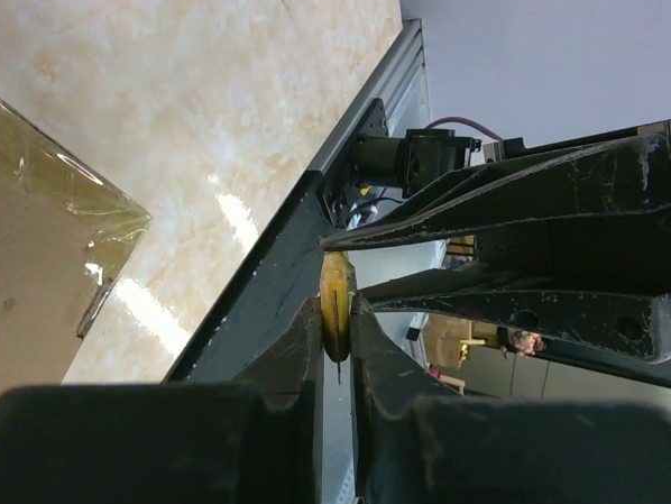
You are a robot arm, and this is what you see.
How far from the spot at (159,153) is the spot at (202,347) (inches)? 6.4 inches
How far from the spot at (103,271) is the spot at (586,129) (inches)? 31.0 inches
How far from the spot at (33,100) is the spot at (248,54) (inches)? 7.3 inches
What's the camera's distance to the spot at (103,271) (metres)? 0.203 metres
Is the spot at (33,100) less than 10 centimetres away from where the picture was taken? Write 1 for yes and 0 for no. 0
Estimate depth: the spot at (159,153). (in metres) 0.296 metres
